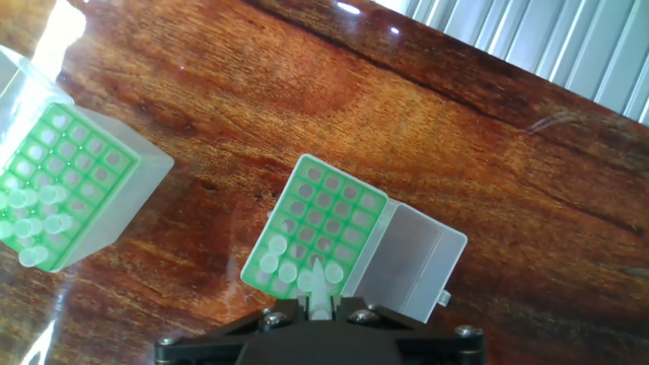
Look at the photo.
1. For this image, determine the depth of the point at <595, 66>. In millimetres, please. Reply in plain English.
The point at <595, 66> has a depth from the camera of 542 mm.
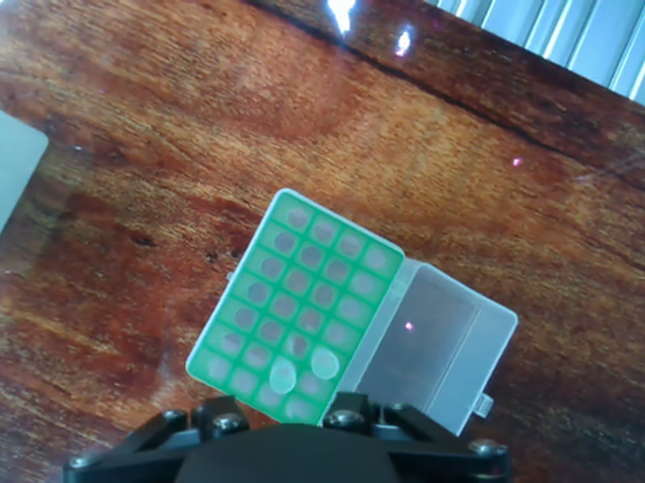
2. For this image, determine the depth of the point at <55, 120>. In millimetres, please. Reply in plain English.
The point at <55, 120> has a depth from the camera of 471 mm.
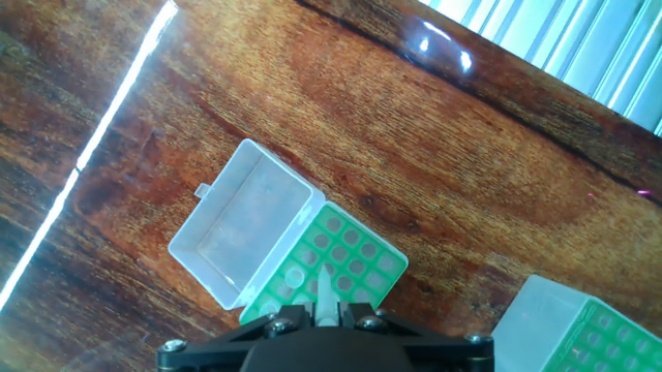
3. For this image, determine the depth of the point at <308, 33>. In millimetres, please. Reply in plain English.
The point at <308, 33> has a depth from the camera of 512 mm.
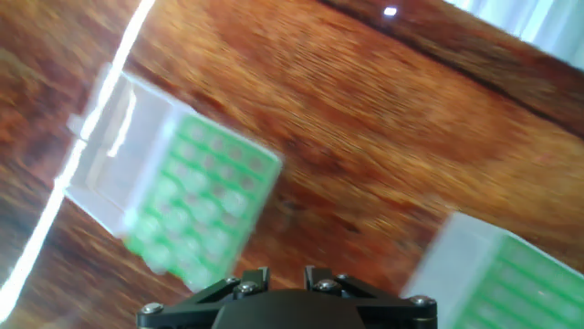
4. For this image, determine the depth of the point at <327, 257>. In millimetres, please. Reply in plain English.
The point at <327, 257> has a depth from the camera of 468 mm.
